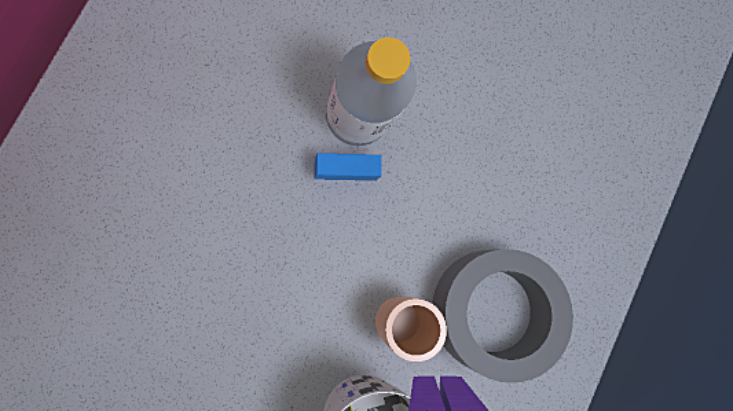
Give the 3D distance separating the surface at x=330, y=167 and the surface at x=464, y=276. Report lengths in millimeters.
152
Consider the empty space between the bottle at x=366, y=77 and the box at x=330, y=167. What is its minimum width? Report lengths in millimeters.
14
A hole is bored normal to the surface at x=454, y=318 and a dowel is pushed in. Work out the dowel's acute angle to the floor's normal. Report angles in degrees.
0
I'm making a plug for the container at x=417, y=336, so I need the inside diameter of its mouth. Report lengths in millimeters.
40
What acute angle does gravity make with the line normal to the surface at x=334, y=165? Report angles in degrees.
0
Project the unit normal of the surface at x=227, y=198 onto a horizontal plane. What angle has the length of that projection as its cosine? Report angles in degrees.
90
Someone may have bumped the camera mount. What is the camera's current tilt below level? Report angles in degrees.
81
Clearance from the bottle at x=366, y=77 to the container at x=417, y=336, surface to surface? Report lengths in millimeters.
144
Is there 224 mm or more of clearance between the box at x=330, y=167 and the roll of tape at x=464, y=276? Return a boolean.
false
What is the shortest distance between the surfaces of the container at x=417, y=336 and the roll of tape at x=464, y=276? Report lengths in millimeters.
7
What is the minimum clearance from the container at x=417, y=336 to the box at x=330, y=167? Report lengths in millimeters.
109
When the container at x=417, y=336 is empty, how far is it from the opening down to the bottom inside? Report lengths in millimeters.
70
